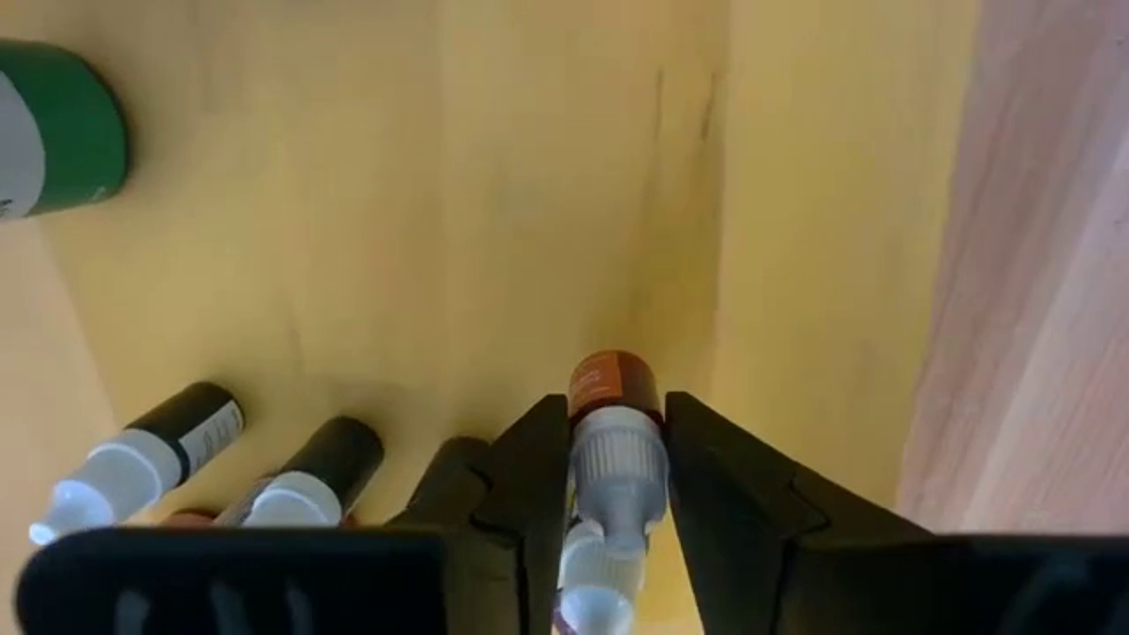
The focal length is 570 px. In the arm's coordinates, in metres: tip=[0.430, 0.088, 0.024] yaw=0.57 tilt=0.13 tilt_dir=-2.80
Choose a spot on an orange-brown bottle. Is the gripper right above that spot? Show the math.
Orange-brown bottle: pixel (614, 440)
Going straight down, the gripper lands at: (621, 422)
Offset right in the image ≈ 0.000 m
Offset up in the image ≈ 0.006 m, after correcting for the viewing angle (in raw pixels, the point is below the landing spot)
Image right, in the arm's axes = (cos(yaw), sin(yaw)) = (cos(0.57), sin(0.57)) = (0.842, 0.540)
Image up, in the arm's axes = (-sin(yaw), cos(yaw)) = (-0.540, 0.842)
Move = offset right × image right + offset up × image up = 0.000 × (0.842, 0.540) + 0.006 × (-0.540, 0.842) = (-0.003, 0.005) m
Goal = tip + move = (0.430, 0.088) + (-0.003, 0.005) = (0.427, 0.093) m
Distance to move = √((-0.003)² + 0.005²) = 0.006 m
Lined up (within 0.02 m)? 0.006 < 0.02, so yes
